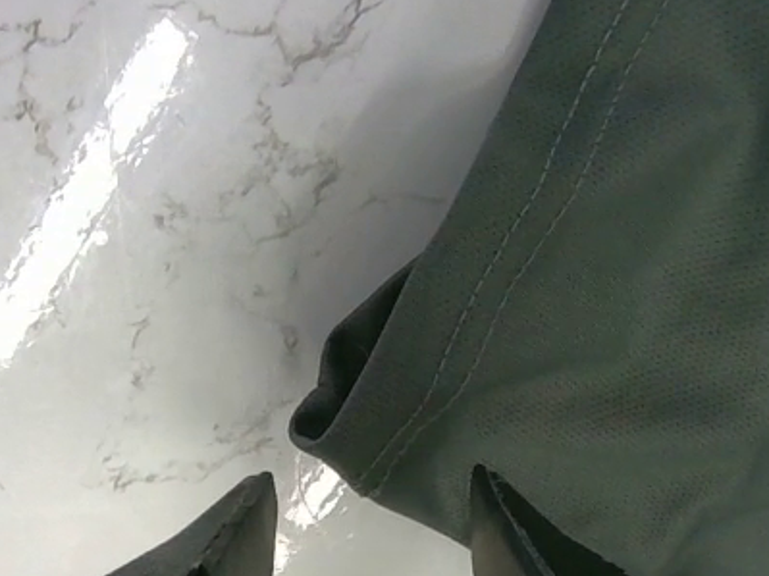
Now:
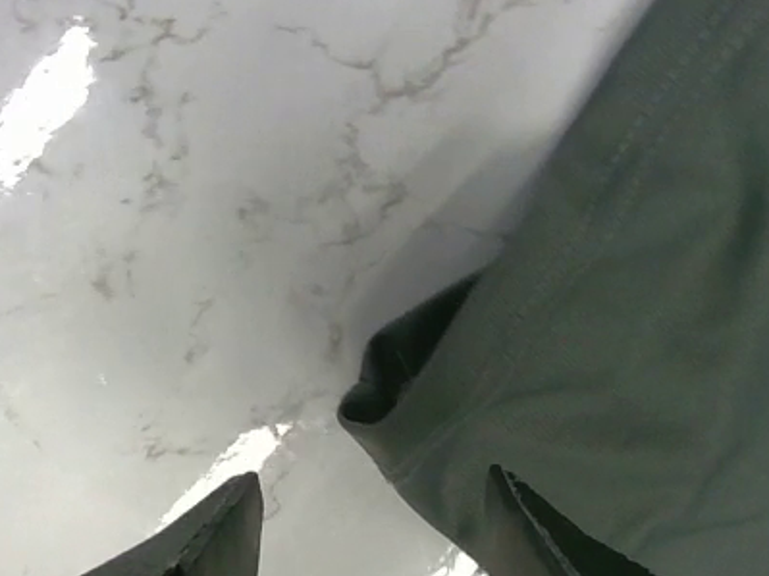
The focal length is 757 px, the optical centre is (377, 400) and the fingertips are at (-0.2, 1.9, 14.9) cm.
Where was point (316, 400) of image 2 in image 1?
[282, 410]
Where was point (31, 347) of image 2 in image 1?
out of view
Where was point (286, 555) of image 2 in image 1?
[282, 575]
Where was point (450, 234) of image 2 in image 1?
[399, 206]
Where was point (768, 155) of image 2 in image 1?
out of view
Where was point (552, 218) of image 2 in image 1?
[502, 174]
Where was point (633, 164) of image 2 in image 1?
[605, 90]
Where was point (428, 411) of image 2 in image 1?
[382, 414]
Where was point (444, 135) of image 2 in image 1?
[372, 95]
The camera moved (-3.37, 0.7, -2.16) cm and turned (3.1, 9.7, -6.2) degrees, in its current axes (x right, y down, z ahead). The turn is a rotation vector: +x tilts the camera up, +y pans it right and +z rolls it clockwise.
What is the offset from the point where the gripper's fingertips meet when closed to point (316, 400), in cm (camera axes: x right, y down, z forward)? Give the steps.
Match in image 1: (282, 410)
Lens distortion: small
With the camera's turn undone = (282, 410) rotated by (-3.1, -9.7, 6.2) degrees = (145, 434)
Parallax in x = 145 - 316 = -171 px
Pixels from centre = 145 - 377 = -232 px
Depth = (focal length · move right - pixels from centre · move ahead) / parallax = (757 · (-3.37) - (-232) · (-2.16)) / (-171) = (-2551.09 - 501.12) / (-171) = -3052.21 / (-171) = 17.8 cm
Right of the camera = (x - centre x) · depth / focal length = (316 - 377) · 17.8 / 757 = -1.4 cm
Down from the camera = (y - centre y) · depth / focal length = (400 - 400) · 17.8 / 757 = 0.0 cm
From the fingertips = (right, down, depth) - fingertips = (-1.4, 0.0, 17.8) - (-0.2, 1.9, 14.9) = (-1.2, -1.9, 2.9) cm
Is that point where the fingertips would close? no
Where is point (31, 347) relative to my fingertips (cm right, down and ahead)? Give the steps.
Match in image 1: out of view, so can't triangulate
Depth by eye ≈ 15.9 cm
Right of the camera = (x - centre x) · depth / focal length = (31 - 377) · 15.9 / 757 = -7.3 cm
Down from the camera = (y - centre y) · depth / focal length = (347 - 400) · 15.9 / 757 = -1.1 cm
From the fingertips = (right, down, depth) - fingertips = (-7.3, -1.1, 15.9) - (-0.2, 1.9, 14.9) = (-7.1, -3.0, 1.0) cm
Is that point where the fingertips would close? no
